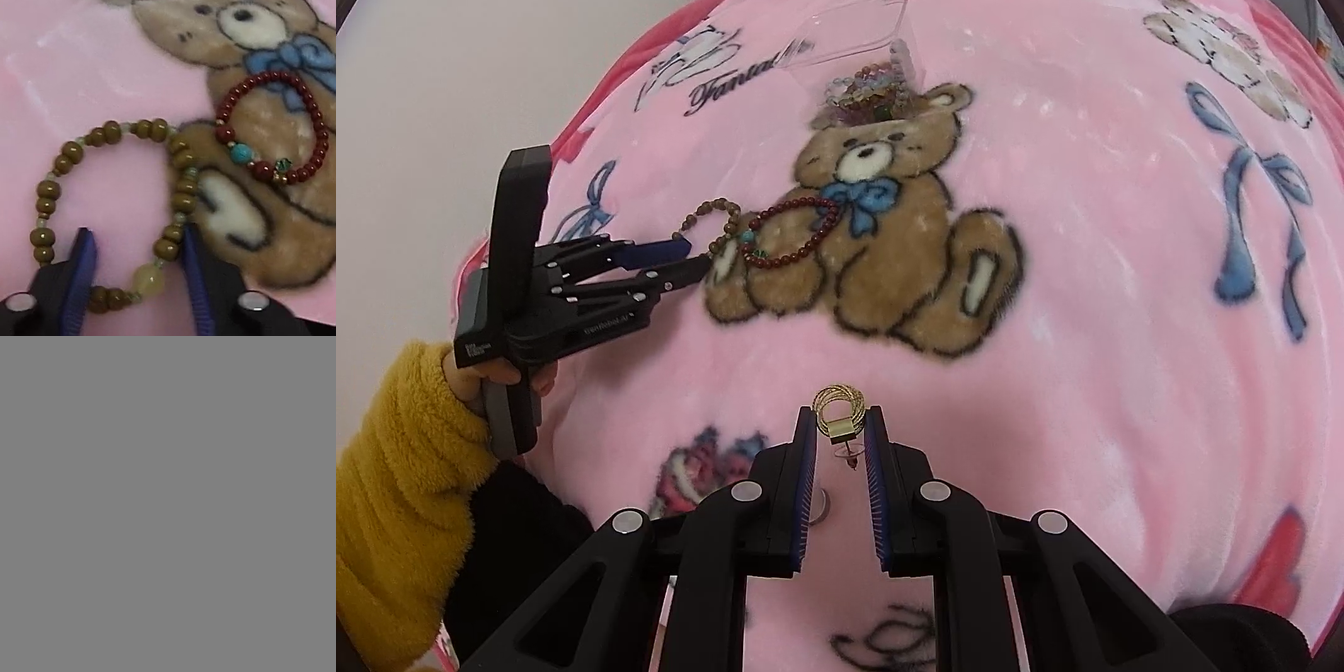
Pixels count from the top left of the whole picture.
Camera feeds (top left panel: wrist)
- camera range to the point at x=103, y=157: 0.132m
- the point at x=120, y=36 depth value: 0.168m
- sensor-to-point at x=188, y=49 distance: 0.167m
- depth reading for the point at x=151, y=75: 0.156m
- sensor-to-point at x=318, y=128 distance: 0.149m
